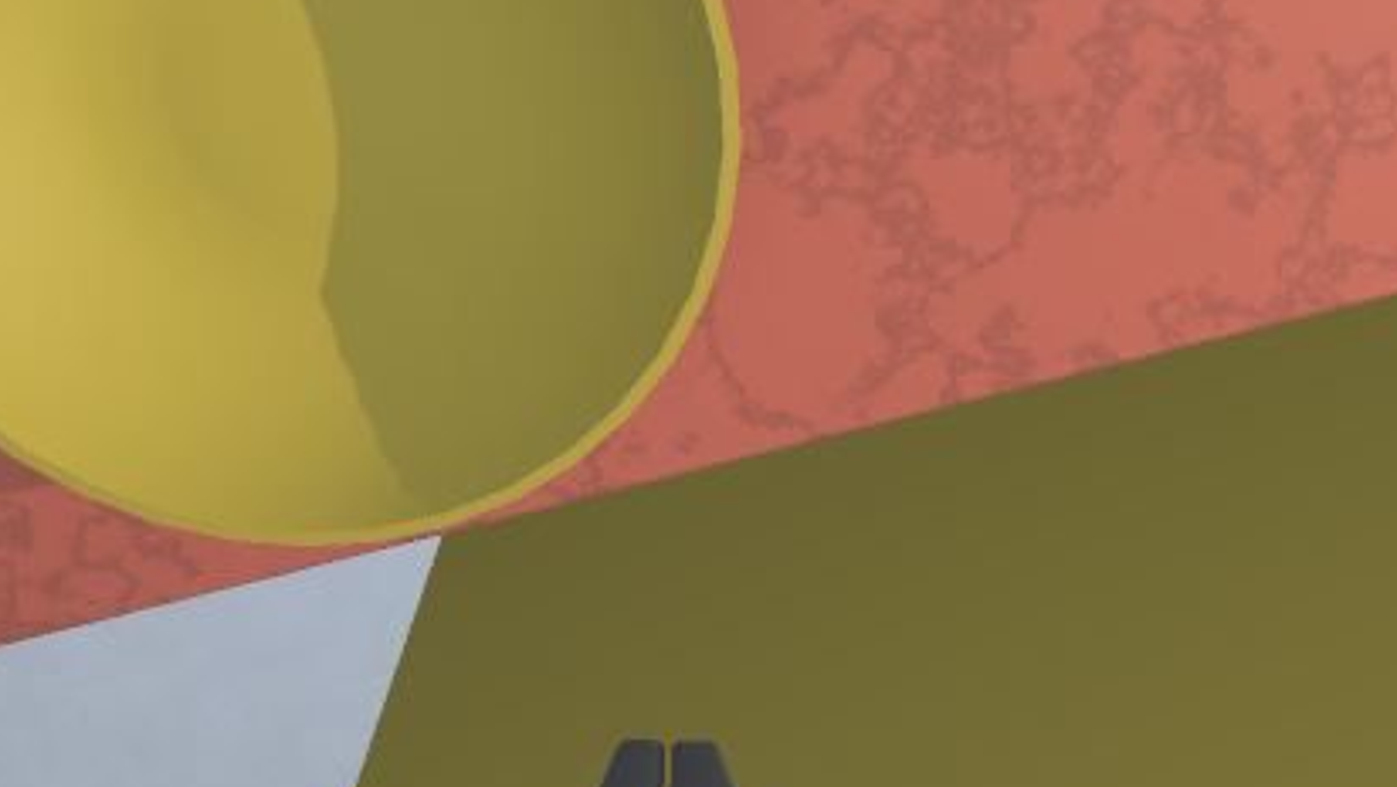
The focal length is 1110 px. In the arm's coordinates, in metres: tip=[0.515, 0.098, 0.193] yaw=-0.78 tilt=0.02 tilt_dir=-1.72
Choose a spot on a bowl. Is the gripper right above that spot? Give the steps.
Bowl: pixel (245, 62)
Spot straight below the gripper: (672, 278)
Offset right in the picture ≈ -0.085 m
Offset up in the picture ≈ 0.046 m
Picture right, in the arm's axes = (cos(yaw), sin(yaw)) = (cos(-0.78), sin(-0.78)) = (0.711, -0.703)
Picture up, in the arm's axes = (-sin(yaw), cos(yaw)) = (0.703, 0.711)
Move = offset right · picture right + offset up · picture up = -0.085 · (0.711, -0.703) + 0.046 · (0.703, 0.711) = (-0.028, 0.092) m
Goal = tip + move = (0.515, 0.098) + (-0.028, 0.092) = (0.487, 0.190) m
Distance to move = √((-0.028)² + 0.092²) = 0.096 m
Lined up (within 0.02 m)? 0.096 ≥ 0.02, so no
